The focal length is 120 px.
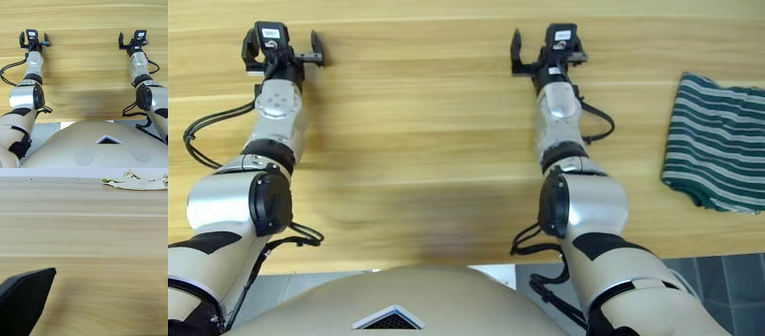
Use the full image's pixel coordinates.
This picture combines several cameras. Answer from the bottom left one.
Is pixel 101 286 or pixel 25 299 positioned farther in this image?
pixel 101 286

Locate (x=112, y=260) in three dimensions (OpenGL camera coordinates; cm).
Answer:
(3.4, -0.9, -13.7)

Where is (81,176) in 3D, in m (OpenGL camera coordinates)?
(-0.010, 0.338, -0.573)

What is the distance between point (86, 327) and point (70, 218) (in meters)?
0.192

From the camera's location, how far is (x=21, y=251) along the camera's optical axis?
0.537 feet

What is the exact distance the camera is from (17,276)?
0.069 m

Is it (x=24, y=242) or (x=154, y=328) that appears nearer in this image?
(x=154, y=328)

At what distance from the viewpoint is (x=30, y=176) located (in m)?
0.607

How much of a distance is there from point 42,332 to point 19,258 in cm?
9.3

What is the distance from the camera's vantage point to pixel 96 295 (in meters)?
0.104

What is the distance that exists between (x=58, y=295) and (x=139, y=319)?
7.0 cm

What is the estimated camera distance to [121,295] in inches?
3.97

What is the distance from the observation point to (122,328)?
0.265 ft

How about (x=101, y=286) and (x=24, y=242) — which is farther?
(x=24, y=242)

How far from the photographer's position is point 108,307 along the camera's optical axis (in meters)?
0.094

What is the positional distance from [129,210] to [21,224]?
20.9 cm

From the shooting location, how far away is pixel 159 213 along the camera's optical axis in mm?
239
